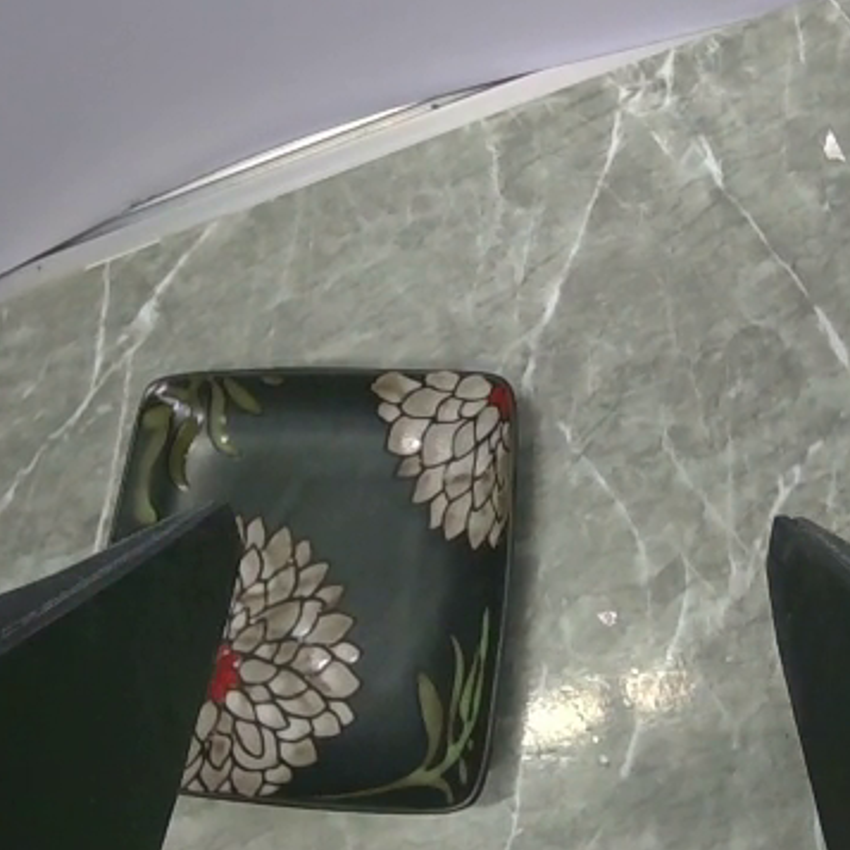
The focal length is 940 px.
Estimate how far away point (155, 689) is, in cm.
12.0
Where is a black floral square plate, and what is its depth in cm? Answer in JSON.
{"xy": [367, 482], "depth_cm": 44.1}
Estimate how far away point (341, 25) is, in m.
0.452
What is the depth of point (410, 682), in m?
0.407
